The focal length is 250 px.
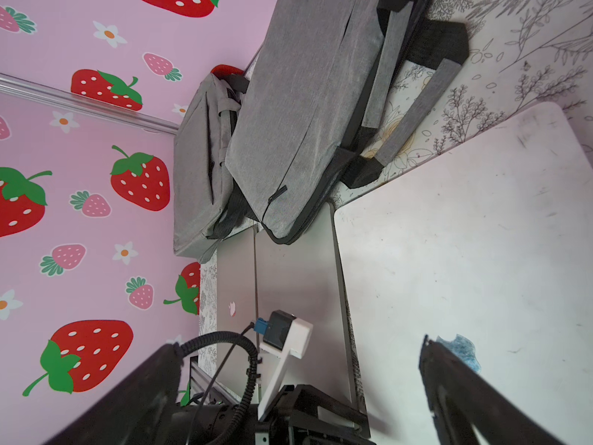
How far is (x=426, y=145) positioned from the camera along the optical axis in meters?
0.240

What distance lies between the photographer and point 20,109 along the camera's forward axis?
2.219ft

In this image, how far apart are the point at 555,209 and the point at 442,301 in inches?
4.00

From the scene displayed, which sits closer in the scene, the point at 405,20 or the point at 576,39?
the point at 576,39

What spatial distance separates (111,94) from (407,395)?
3.171ft

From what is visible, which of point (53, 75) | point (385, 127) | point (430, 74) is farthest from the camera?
point (53, 75)

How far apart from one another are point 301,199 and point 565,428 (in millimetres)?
280

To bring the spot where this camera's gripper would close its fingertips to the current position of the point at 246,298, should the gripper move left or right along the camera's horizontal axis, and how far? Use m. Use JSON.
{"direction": "left", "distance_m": 0.103}

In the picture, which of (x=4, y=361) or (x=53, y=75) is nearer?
(x=4, y=361)

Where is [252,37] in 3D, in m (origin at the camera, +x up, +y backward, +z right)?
(0.408, -0.585, -0.105)

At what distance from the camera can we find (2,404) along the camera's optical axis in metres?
0.586

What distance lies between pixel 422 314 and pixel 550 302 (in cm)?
9.1

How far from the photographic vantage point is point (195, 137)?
26.26 inches

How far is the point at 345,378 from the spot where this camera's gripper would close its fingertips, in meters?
0.239

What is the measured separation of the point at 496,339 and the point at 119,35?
82.9 cm

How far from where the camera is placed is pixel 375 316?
27.4 cm

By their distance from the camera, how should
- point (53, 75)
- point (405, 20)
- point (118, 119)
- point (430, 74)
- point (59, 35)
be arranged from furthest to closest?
point (118, 119), point (53, 75), point (59, 35), point (430, 74), point (405, 20)

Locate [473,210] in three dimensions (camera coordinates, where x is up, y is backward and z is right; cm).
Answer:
(0.9, -20.5, 14.7)

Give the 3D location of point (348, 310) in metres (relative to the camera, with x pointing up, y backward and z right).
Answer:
(-0.104, -0.316, 0.066)

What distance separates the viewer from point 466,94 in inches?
8.43

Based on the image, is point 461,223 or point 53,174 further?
point 53,174

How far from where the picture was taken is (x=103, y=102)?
766 mm

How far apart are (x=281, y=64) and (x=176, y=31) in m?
0.341

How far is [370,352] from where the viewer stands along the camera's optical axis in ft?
0.904

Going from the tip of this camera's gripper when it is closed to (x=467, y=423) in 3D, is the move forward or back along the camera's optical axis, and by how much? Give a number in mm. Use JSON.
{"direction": "back", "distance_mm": 17}

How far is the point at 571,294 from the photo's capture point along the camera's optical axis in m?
0.158

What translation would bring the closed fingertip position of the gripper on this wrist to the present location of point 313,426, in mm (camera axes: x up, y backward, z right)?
(-111, -116, 12)
